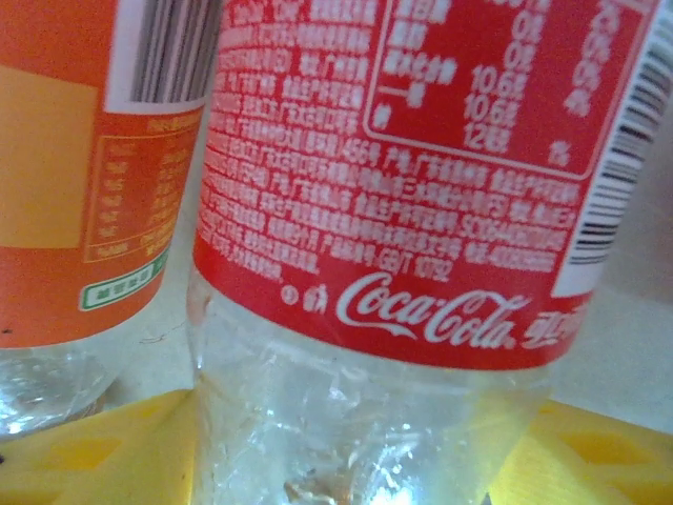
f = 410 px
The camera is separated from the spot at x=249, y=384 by 6.6 centimeters.
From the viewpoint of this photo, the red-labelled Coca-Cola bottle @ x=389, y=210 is 5.2 centimeters away.
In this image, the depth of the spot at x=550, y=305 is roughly 6.0 centimeters.
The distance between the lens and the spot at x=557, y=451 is 6.3 centimeters.
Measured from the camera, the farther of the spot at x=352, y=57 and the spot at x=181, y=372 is the spot at x=181, y=372.
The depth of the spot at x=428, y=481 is 6.2 centimeters.
